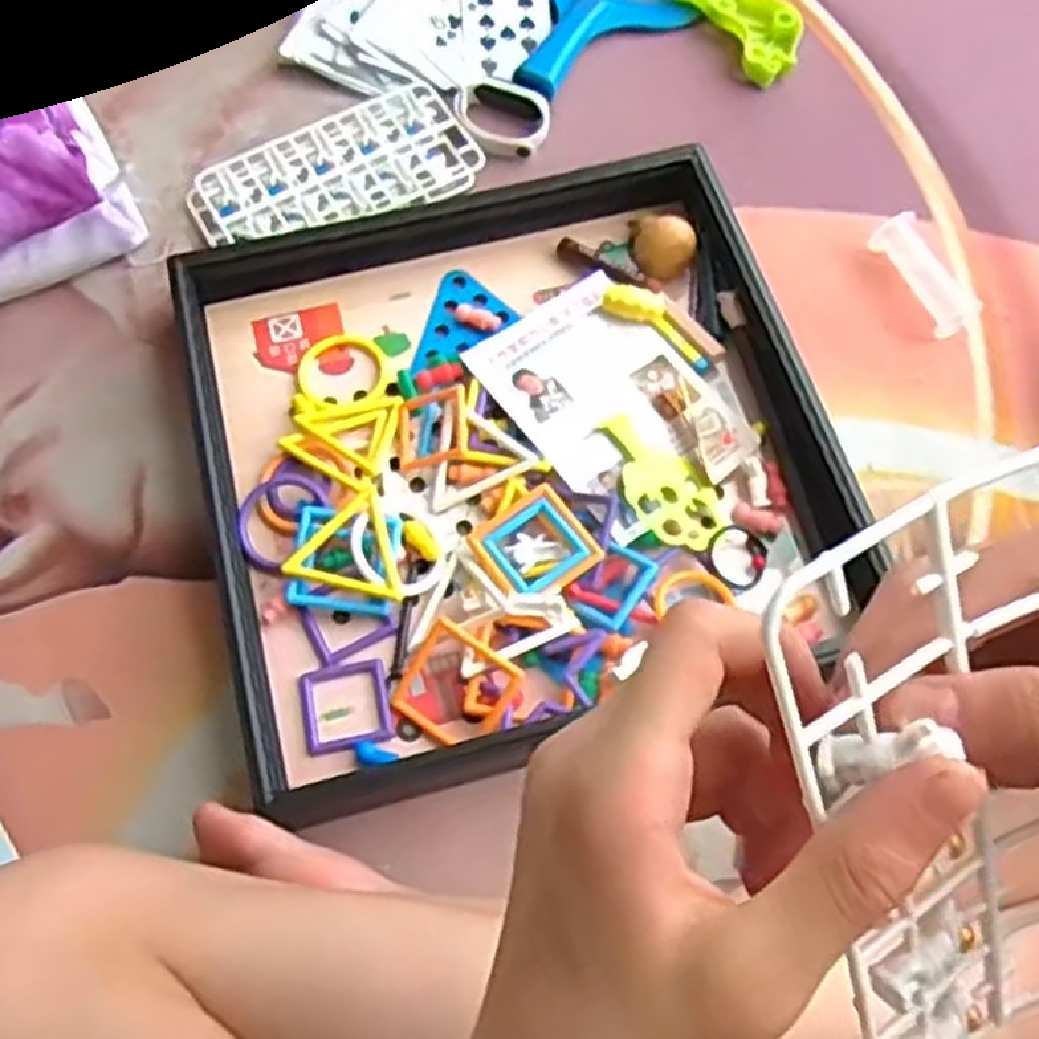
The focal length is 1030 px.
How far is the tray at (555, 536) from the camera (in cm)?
52.4
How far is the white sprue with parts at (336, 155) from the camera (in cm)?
61.1
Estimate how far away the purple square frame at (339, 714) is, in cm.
47.8
